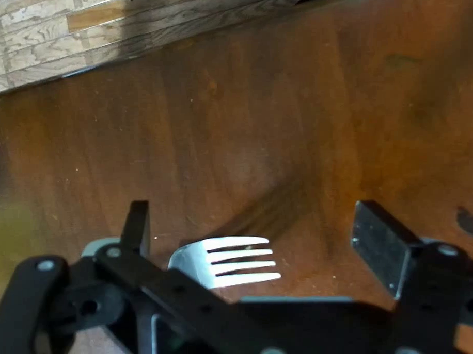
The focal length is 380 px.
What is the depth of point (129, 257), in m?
0.112
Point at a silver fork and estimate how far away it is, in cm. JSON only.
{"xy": [191, 259], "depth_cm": 20.9}
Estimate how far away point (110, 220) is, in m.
0.228
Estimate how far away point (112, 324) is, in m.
0.114
